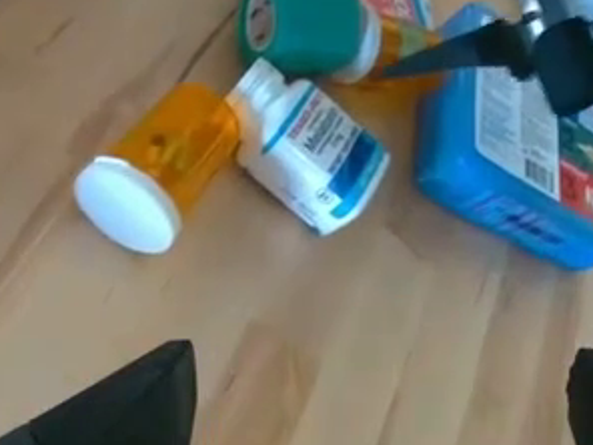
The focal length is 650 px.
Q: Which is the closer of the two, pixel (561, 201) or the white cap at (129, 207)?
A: white cap at (129, 207)
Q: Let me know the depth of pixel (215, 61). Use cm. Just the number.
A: 34.6
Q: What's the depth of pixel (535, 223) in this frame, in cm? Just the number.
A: 39.6
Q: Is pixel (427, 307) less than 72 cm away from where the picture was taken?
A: yes
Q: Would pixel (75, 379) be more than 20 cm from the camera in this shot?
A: yes
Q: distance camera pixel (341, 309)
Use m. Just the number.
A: 0.333
